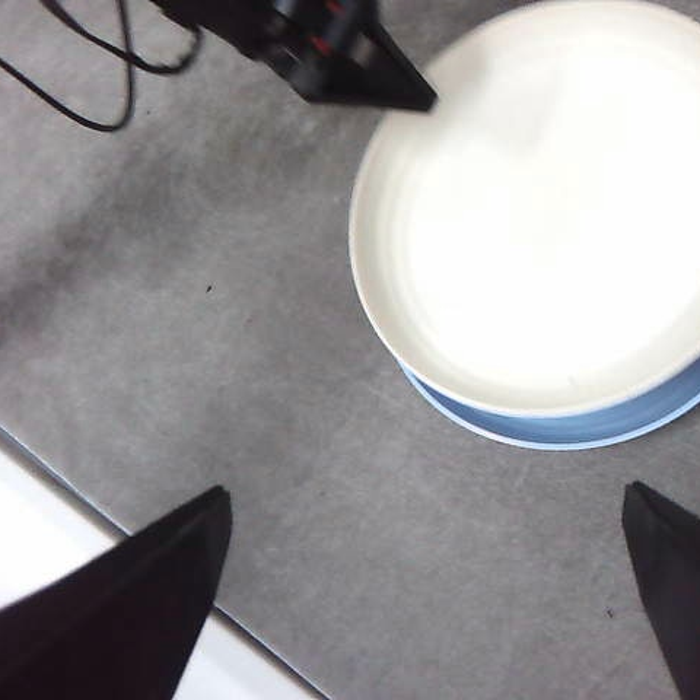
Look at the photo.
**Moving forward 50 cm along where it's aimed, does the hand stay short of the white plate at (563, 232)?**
no

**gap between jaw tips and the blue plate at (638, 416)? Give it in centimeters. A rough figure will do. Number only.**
22

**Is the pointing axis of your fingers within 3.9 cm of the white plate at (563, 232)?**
no

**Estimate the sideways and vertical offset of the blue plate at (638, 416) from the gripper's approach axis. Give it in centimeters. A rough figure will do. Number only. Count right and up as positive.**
10, -7

